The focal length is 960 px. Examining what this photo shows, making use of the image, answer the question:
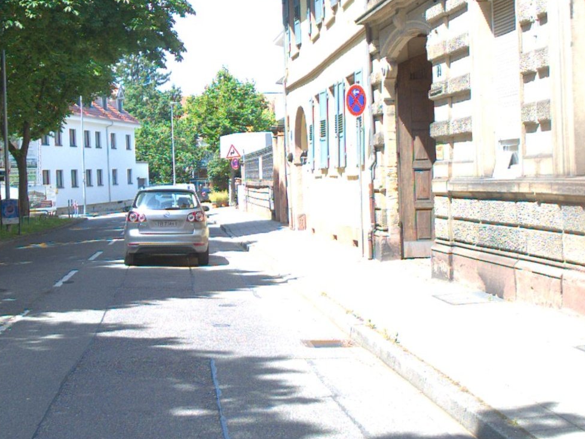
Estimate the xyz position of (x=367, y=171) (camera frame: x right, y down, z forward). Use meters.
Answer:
(1.49, -0.91, 19.32)

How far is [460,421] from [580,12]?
5.08 metres

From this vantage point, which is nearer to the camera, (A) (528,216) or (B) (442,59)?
(A) (528,216)

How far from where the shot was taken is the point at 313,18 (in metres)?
26.4

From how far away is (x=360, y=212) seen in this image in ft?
66.8

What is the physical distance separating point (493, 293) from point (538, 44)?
122 inches

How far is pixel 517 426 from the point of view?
20.0 ft

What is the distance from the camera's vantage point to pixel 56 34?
30.6m

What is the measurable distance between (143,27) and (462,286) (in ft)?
60.4

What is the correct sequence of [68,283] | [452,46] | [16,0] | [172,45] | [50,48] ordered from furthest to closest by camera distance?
[50,48], [172,45], [16,0], [68,283], [452,46]

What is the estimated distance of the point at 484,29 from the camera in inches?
497

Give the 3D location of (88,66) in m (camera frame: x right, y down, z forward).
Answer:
(-8.49, -6.07, 39.55)

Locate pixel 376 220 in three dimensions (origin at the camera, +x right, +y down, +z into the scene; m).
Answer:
(1.54, 0.02, 18.09)

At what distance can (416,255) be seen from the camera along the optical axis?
1779 centimetres

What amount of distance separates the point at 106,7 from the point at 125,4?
5.12 ft

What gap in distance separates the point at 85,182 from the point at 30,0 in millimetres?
36697

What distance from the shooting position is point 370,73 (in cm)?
1797

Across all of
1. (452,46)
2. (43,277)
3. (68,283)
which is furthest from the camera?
(43,277)

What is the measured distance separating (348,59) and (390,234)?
4876 millimetres

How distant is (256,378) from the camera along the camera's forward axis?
811cm

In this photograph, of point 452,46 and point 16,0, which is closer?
point 452,46

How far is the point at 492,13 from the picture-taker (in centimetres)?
1260

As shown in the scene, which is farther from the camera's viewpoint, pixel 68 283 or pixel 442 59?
pixel 68 283
